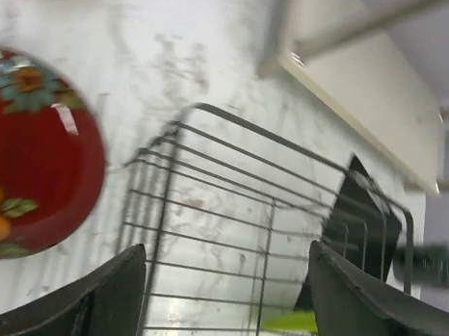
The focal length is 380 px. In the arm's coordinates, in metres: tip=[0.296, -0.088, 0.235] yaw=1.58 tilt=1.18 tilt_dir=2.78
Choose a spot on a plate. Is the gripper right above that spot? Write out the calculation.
Plate: at (12, 162)
Going straight down, the gripper lands at: (51, 261)
Offset right in the picture ≈ -0.038 m
Offset up in the picture ≈ 0.076 m
Picture right, in the arm's axes = (cos(yaw), sin(yaw)) = (cos(1.58), sin(1.58)) = (-0.009, 1.000)
Picture up, in the arm's axes = (-sin(yaw), cos(yaw)) = (-1.000, -0.009)
Move = offset right * picture right + offset up * picture up = -0.038 * (-0.009, 1.000) + 0.076 * (-1.000, -0.009) = (-0.076, -0.039) m
New position = tip + move = (0.296, -0.088) + (-0.076, -0.039) = (0.220, -0.127) m
Distance to move = sqrt((-0.076)^2 + (-0.039)^2) = 0.085 m
Lined up (within 0.02 m)? 0.085 >= 0.02, so no
